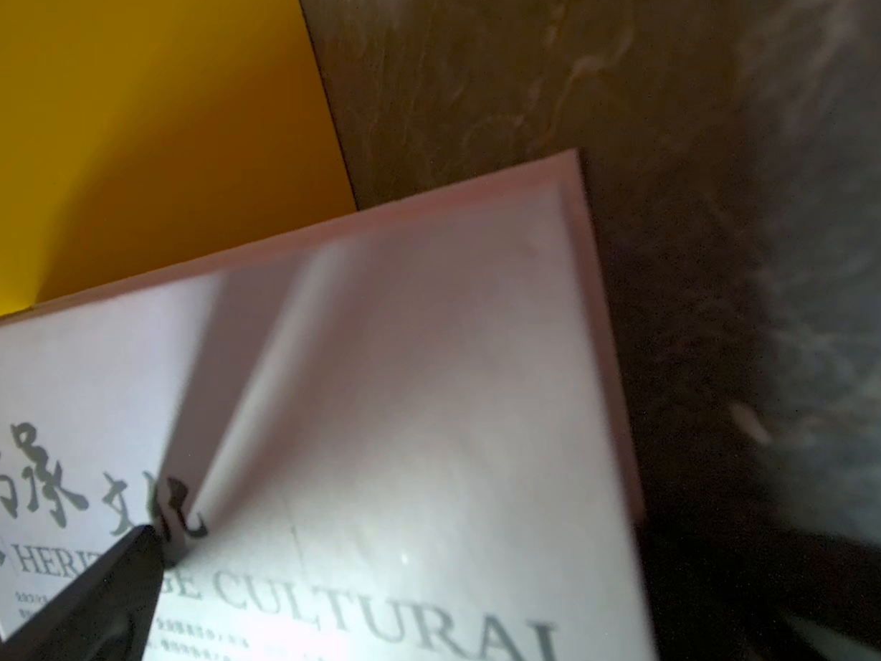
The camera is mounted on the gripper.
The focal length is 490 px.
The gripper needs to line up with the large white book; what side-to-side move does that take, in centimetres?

left 3.0 cm

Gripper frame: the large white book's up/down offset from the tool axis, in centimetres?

up 3.2 cm

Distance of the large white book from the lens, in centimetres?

8.3 cm

